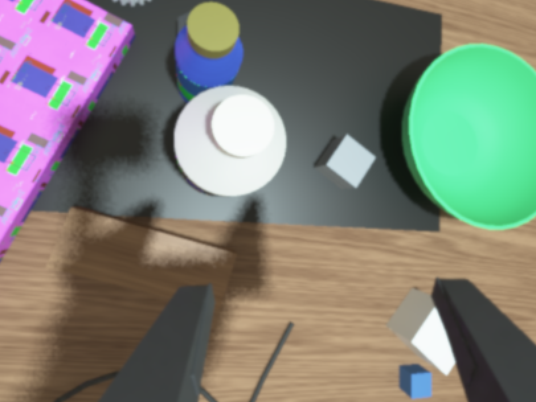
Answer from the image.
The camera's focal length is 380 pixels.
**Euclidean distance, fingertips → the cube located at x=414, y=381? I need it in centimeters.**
30

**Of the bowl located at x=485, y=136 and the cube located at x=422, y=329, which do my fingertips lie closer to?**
cube

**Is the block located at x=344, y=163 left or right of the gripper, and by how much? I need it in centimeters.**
4 to the right

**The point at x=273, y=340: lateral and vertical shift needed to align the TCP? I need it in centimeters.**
2 to the left, 22 down

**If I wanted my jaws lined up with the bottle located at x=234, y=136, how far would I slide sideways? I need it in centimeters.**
3 to the left

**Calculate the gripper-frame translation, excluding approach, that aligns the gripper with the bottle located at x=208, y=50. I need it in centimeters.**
5 to the left, 2 up

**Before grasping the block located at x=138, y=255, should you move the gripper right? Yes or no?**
No.

